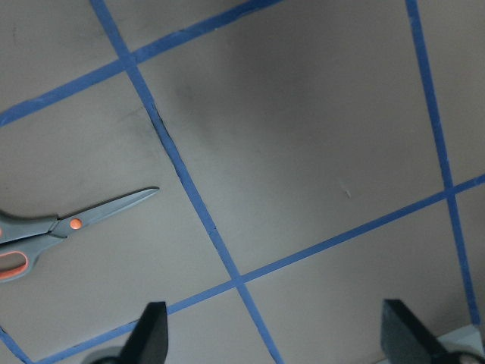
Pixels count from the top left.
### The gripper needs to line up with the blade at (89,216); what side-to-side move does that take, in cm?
left: 15.6 centimeters

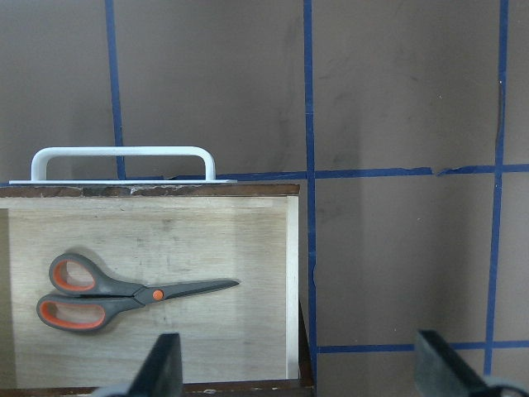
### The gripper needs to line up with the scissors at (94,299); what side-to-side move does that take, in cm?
left: 18.4 centimeters

